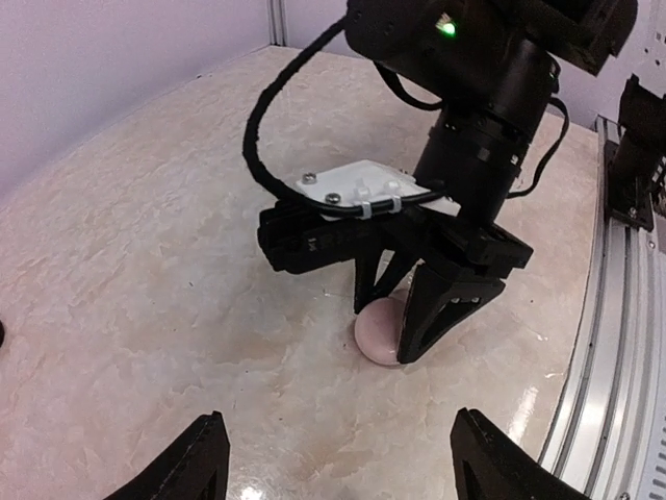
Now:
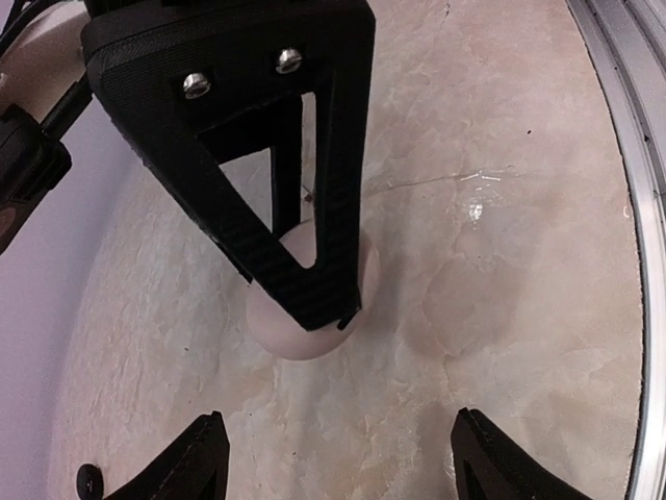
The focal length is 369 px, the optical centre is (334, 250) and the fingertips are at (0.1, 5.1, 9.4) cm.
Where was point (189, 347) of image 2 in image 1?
[196, 284]
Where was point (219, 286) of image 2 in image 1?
[252, 255]
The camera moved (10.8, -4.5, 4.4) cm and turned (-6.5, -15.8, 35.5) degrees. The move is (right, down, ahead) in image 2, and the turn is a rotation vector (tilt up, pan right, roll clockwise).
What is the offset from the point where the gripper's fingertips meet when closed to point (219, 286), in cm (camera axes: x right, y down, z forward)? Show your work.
Same point in image 1: (252, 255)
Lens distortion: small
With the camera's turn undone = (252, 255) rotated by (6.5, 15.8, -35.5) degrees = (354, 231)
Disparity in x = 354 - 219 = 135 px
Pixels from centre = 354 - 334 = 20 px
Depth = (focal length × move right - pixels from centre × move ahead) / disparity = (369 × 10.8 - 20 × 4.4) / 135 = (3985.2 - 88) / 135 = 3897.2 / 135 = 28.9 cm
Right of the camera ≈ -9.4 cm
Down from the camera ≈ 2.9 cm
From the fingertips = (right, down, depth) - fingertips = (-9.4, 2.9, 28.9) - (0.1, 5.1, 9.4) = (-9.5, -2.2, 19.5) cm
Between the fingers? no
